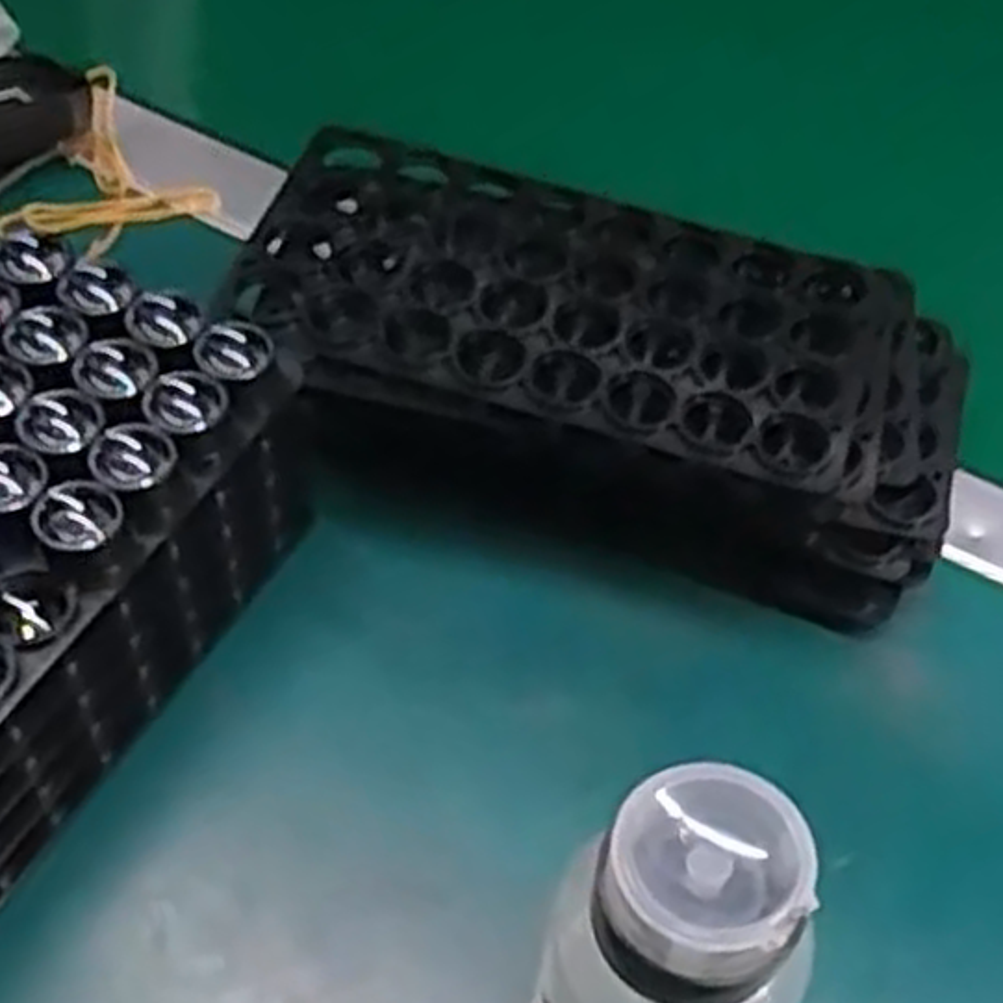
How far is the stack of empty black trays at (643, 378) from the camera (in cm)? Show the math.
Opposite edges: (252, 229), (950, 499)
Actual span ≈ 25.0 cm
Span in the image = √((950 - 252)² + (499 - 229)²) = 748 px
Focal length ≈ 1380 px
Depth = focal length · actual span / span in the image = 1380 · 25.0 / 748 = 46.1 cm
